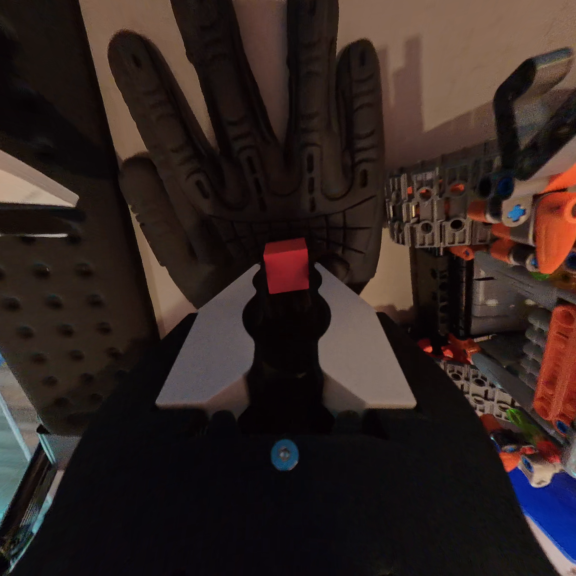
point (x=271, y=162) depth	12 centimeters
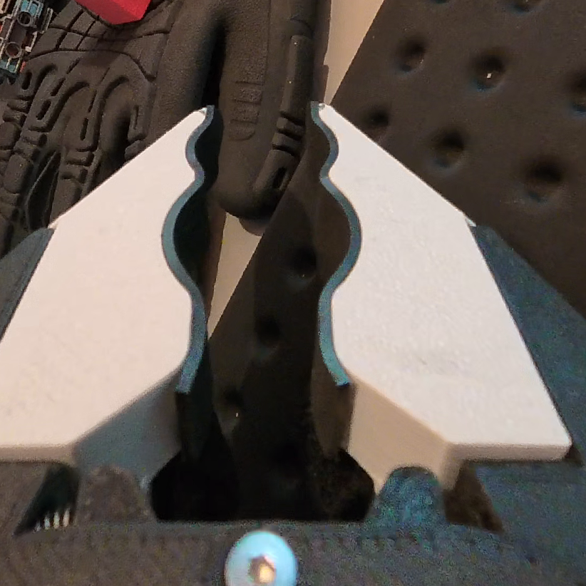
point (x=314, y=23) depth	18 centimeters
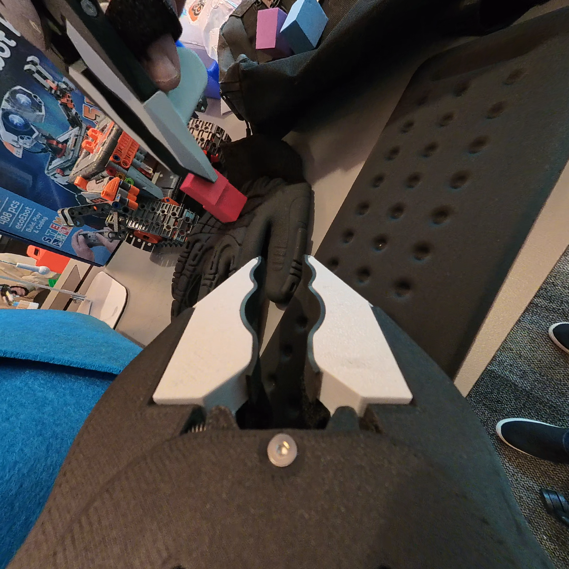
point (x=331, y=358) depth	7 centimeters
